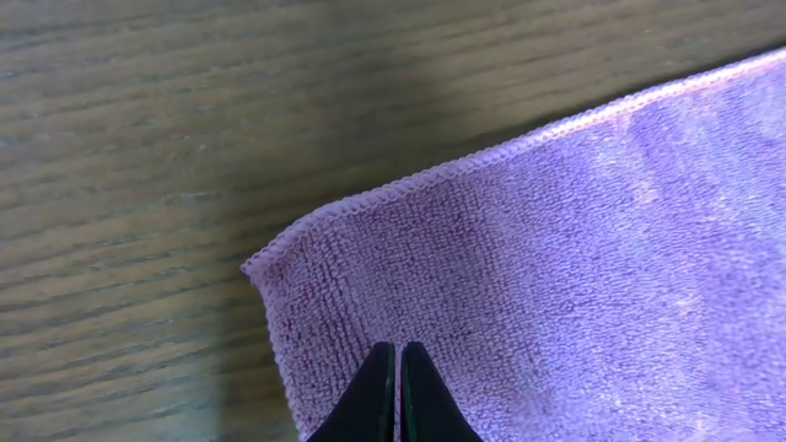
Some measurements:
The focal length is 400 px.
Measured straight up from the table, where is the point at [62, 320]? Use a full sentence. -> The point at [62, 320] is 0.0 centimetres above the table.
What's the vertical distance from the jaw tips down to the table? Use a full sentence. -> To bring its tips level with the table, the hand must descend 1.7 centimetres.
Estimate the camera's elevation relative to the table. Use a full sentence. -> The camera is 11.5 centimetres above the table.
